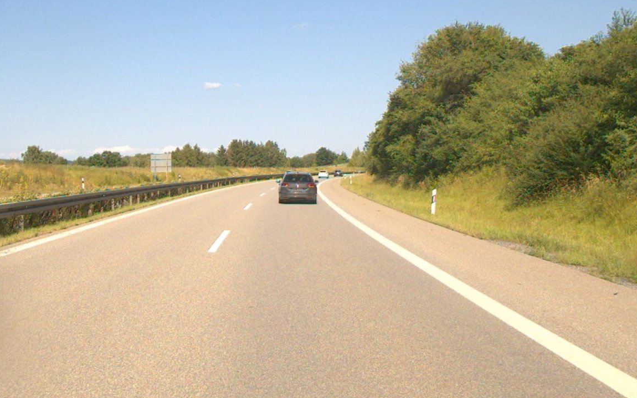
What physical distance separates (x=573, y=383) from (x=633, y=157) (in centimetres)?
1775

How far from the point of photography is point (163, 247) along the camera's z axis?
1717 cm

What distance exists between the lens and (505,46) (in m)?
57.1

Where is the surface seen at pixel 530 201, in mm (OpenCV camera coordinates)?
(7420, 90, 31697)

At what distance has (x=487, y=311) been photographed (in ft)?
32.8

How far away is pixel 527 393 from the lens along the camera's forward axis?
20.6ft

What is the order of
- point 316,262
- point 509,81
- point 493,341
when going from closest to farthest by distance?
point 493,341, point 316,262, point 509,81

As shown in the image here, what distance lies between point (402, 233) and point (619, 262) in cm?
786

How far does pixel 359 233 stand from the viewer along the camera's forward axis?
2228 cm

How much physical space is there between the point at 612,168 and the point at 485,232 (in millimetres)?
6828

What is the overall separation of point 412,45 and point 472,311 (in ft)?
190

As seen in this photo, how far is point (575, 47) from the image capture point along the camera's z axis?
41.0m

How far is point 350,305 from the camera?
1025cm

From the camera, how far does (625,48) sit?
1221 inches

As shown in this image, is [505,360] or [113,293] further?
[113,293]

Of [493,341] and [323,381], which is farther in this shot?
[493,341]

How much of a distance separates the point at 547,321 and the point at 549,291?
246cm

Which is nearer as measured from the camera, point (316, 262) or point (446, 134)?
point (316, 262)

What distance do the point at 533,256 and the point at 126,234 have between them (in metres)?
9.23

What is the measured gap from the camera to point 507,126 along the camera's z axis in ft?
131

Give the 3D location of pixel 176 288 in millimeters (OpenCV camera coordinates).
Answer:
(-1809, 1087, 11421)

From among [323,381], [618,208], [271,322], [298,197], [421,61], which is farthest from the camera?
[421,61]

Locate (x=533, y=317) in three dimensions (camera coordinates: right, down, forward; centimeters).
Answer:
(226, 119, 961)
